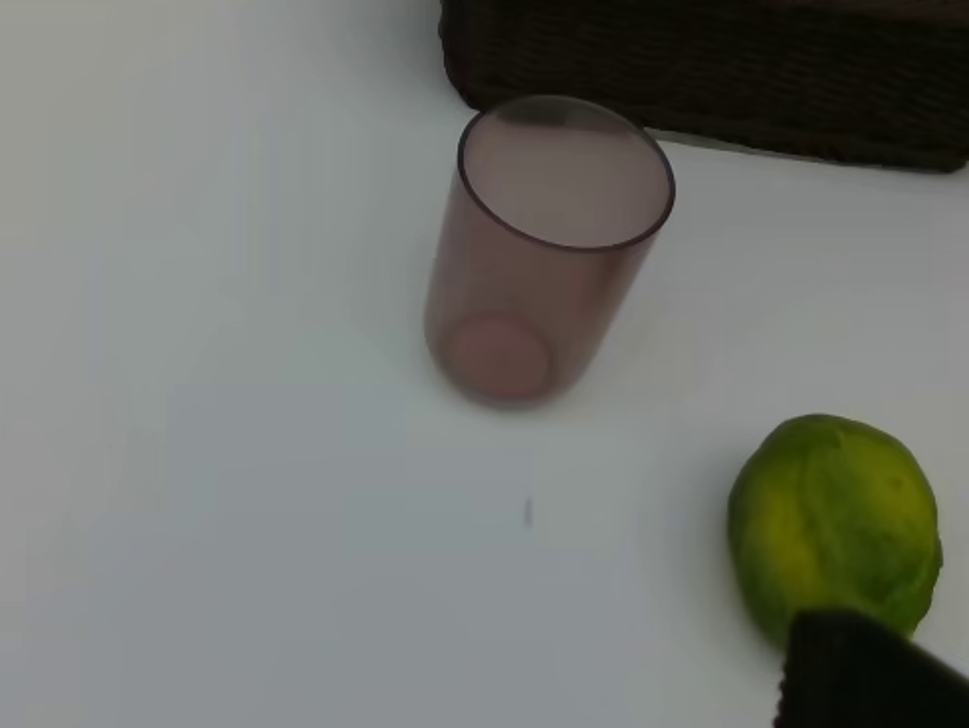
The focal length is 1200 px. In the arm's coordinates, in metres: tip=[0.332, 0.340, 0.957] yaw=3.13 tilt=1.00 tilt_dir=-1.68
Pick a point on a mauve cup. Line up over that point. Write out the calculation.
Mauve cup: pixel (541, 252)
Where the gripper would land: below the image
Gap right in the image ≈ 0.077 m
Gap up in the image ≈ 0.181 m
Image right, in the arm's axes = (cos(yaw), sin(yaw)) = (cos(3.13), sin(3.13)) = (-1.000, 0.012)
Image up, in the arm's axes = (-sin(yaw), cos(yaw)) = (-0.012, -1.000)
Move = gap right * image right + gap up * image up = 0.077 * (-1.000, 0.012) + 0.181 * (-0.012, -1.000) = (-0.079, -0.180) m
Goal = tip + move = (0.332, 0.340) + (-0.079, -0.180) = (0.253, 0.160) m
Length of the move = sqrt((-0.079)^2 + (-0.180)^2) = 0.197 m
Already lined up (within 0.02 m)? 0.197 >= 0.02, so no
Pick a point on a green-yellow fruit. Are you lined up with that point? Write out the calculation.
Green-yellow fruit: pixel (835, 524)
Where the gripper would land: below the image
Gap right in the image ≈ 0.170 m
Gap up in the image ≈ 0.116 m
Image right, in the arm's axes = (cos(yaw), sin(yaw)) = (cos(3.13), sin(3.13)) = (-1.000, 0.012)
Image up, in the arm's axes = (-sin(yaw), cos(yaw)) = (-0.012, -1.000)
Move = gap right * image right + gap up * image up = 0.170 * (-1.000, 0.012) + 0.116 * (-0.012, -1.000) = (-0.171, -0.114) m
Goal = tip + move = (0.332, 0.340) + (-0.171, -0.114) = (0.161, 0.226) m
Length of the move = sqrt((-0.171)^2 + (-0.114)^2) = 0.206 m
Lined up (within 0.02 m)? 0.206 >= 0.02, so no
